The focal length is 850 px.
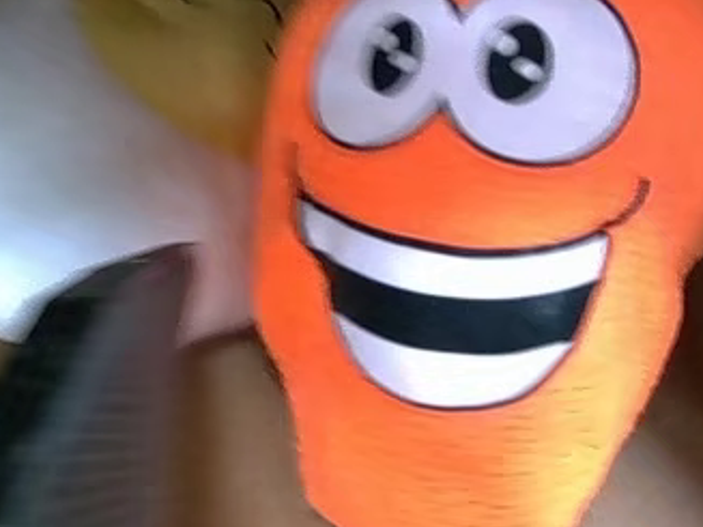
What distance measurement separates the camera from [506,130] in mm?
97

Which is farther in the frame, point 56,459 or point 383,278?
point 383,278

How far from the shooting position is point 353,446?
105 millimetres

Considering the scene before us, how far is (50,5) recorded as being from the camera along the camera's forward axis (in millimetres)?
144

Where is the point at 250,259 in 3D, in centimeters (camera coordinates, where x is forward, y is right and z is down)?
(12.7, -1.5, -0.1)

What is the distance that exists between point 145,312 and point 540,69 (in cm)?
5.2

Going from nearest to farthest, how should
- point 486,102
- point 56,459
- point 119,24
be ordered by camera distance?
point 56,459 → point 486,102 → point 119,24

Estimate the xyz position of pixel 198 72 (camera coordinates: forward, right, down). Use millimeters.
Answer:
(139, -25, -32)

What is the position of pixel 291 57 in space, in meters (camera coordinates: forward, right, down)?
(0.113, -0.008, -0.028)

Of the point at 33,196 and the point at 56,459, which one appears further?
the point at 33,196

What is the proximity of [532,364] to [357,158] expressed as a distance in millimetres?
33

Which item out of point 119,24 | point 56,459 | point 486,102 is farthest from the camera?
point 119,24

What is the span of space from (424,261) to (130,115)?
6.2 centimetres

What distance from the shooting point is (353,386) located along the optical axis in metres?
0.105

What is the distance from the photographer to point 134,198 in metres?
0.129

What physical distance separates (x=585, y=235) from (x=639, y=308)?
13 mm

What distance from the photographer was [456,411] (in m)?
0.098

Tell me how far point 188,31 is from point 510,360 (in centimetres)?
8.2

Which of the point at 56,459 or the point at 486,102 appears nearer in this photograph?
the point at 56,459

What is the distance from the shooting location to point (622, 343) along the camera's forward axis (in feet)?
0.317

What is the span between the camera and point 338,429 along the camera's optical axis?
0.349 ft

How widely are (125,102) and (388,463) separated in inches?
2.82

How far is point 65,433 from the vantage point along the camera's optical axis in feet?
0.235
